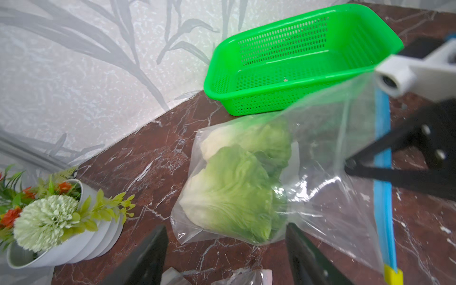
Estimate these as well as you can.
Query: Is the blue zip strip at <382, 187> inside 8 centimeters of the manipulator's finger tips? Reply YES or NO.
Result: NO.
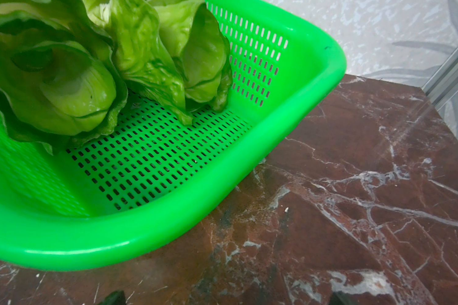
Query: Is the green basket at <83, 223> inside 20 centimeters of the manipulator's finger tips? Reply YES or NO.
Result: YES.
